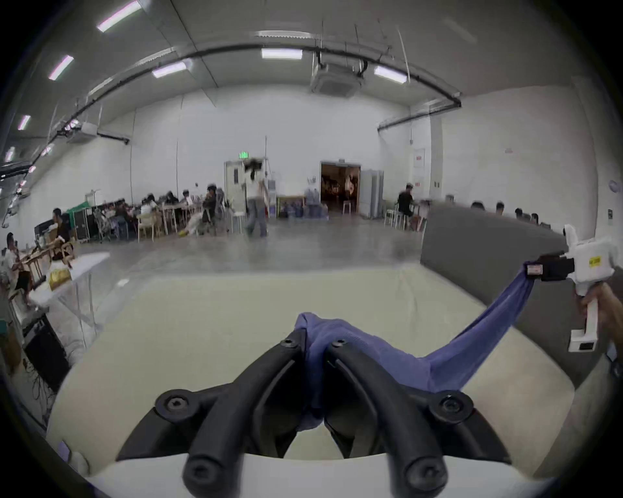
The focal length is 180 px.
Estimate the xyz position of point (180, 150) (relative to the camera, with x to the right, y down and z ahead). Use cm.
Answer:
(-478.0, -360.4, 498.3)

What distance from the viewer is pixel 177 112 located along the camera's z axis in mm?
4325

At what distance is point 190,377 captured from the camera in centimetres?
35.5

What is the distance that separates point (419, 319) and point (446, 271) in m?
0.632

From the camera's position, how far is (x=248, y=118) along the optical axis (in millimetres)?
5113

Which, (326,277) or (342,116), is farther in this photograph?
(342,116)

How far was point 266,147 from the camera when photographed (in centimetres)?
565.6

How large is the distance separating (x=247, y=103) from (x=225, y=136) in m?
1.449

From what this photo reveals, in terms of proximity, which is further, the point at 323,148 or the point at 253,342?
the point at 323,148

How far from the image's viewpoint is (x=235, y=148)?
17.918ft

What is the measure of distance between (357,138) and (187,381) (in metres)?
7.533

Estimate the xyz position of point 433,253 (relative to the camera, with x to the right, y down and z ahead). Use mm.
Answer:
(849, 25, 1120)

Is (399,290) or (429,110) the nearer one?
(399,290)

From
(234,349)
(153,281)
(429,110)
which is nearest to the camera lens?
(234,349)

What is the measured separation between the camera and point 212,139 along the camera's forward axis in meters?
5.132

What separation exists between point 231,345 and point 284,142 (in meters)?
6.629

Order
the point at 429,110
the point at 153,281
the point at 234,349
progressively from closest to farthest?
the point at 234,349, the point at 153,281, the point at 429,110

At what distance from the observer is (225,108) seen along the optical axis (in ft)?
15.684

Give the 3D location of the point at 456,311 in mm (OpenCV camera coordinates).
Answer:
(608, 261, 595)

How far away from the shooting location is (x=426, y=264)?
1189 mm

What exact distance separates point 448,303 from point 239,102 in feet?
24.658

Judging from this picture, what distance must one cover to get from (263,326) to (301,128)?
6.760 m

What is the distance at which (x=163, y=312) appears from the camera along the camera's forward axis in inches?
22.51
